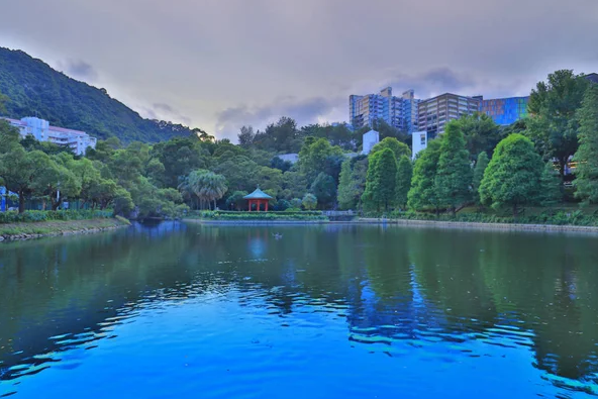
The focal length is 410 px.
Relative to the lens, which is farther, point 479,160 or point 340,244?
point 479,160

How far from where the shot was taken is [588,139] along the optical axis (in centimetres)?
3281

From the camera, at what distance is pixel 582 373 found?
5452 mm

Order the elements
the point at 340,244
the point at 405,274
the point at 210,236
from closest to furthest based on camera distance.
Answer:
1. the point at 405,274
2. the point at 340,244
3. the point at 210,236

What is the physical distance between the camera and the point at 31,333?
7.01 metres

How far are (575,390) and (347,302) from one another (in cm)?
481

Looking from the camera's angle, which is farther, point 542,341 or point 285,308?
point 285,308

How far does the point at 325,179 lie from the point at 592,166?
1543 inches

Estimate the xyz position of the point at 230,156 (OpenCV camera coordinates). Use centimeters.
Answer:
(-1173, -747, 7017)

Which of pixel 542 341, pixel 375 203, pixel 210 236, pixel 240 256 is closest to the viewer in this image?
pixel 542 341

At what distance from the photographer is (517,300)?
367 inches

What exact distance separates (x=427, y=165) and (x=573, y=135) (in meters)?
14.2

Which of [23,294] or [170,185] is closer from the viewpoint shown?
[23,294]

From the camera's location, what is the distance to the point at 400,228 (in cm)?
3824

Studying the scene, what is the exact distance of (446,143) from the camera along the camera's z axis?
147 feet

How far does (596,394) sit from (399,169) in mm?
50478

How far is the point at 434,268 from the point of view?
1395 centimetres

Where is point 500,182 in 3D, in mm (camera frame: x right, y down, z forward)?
(18355, -1563, 37203)

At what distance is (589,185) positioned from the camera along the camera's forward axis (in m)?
31.8

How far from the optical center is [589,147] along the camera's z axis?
32.6m

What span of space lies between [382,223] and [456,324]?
134 feet

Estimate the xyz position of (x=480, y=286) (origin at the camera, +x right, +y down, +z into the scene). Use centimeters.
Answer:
(483, 232, 1088)

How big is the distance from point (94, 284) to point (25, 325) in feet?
12.5
